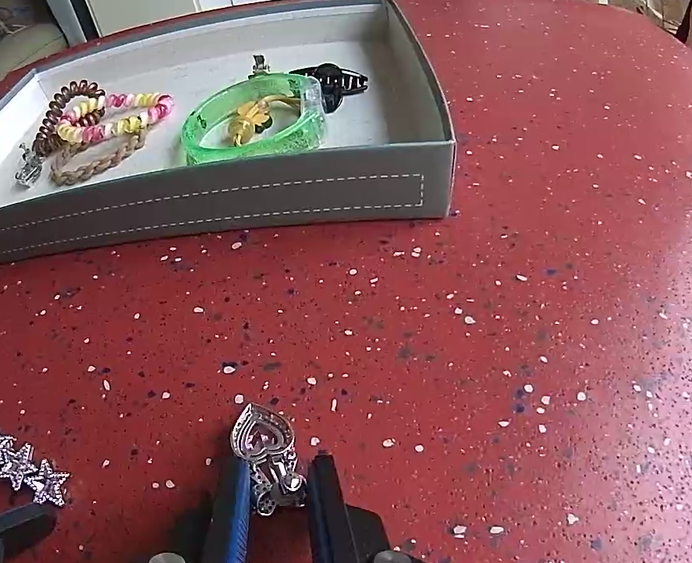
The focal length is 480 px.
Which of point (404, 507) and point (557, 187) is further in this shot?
point (557, 187)

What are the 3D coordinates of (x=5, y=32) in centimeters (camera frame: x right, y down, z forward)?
(-80.1, -67.3, 86.2)

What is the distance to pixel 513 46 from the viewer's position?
320 millimetres

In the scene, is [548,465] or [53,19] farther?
[53,19]

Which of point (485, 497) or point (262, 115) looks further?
point (262, 115)

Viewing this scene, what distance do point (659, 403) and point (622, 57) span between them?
12.64 inches

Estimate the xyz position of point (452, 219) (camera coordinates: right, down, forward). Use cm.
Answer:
(4.4, -2.6, 19.2)

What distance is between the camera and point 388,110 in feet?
0.816

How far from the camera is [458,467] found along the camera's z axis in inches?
4.96

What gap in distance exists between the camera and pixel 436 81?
7.84 inches

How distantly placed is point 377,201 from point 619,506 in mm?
135

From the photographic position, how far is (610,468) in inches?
4.76

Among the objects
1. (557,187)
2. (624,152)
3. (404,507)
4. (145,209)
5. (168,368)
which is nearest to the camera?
(404,507)

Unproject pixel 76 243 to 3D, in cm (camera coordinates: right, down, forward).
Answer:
(-12.0, -2.1, 19.2)

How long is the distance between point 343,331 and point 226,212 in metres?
0.069

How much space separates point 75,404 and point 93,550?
0.179ft

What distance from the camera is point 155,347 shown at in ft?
0.522

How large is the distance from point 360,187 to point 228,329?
0.071 meters

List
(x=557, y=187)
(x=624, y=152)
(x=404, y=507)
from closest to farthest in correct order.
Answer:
1. (x=404, y=507)
2. (x=557, y=187)
3. (x=624, y=152)

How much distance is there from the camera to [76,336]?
6.51 inches

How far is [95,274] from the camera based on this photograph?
18.7 cm

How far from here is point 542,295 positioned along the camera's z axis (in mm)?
165

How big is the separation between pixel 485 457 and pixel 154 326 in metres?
0.122
